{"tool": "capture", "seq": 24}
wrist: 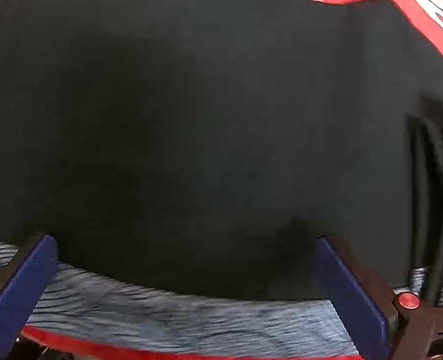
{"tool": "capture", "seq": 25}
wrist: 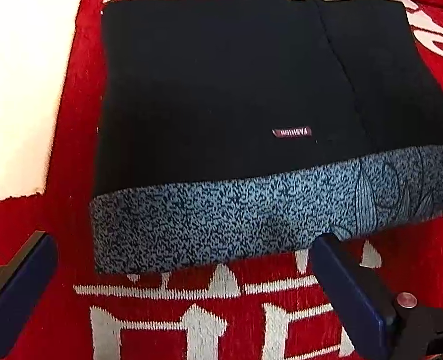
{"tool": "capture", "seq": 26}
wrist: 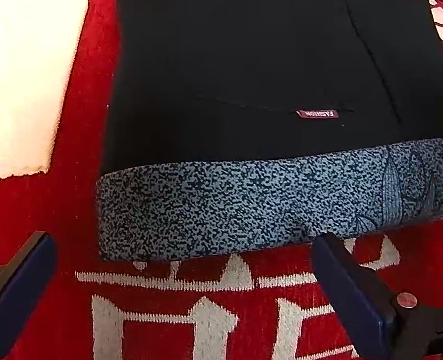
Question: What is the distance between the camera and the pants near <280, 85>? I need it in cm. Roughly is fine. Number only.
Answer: 15

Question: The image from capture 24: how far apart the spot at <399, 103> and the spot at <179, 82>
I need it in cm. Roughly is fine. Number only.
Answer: 13

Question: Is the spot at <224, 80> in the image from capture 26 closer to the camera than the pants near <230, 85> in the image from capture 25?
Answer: yes

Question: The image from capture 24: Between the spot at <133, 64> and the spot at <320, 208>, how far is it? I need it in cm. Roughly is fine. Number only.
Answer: 10

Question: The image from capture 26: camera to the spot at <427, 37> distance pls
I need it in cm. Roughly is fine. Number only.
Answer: 19

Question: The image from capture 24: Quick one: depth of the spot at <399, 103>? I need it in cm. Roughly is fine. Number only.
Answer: 15

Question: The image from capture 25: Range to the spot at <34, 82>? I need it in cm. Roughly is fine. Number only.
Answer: 22

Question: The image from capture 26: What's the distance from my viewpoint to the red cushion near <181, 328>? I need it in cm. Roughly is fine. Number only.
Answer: 16

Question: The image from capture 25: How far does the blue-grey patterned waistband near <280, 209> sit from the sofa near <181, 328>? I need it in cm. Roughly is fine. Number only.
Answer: 10

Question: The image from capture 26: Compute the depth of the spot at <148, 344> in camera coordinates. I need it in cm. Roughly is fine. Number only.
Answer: 16

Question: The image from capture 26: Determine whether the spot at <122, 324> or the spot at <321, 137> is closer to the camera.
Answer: spot at <321, 137>

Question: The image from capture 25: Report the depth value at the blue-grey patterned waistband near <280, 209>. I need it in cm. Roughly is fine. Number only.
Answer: 14

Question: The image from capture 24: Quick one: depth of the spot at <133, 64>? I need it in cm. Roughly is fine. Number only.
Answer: 11

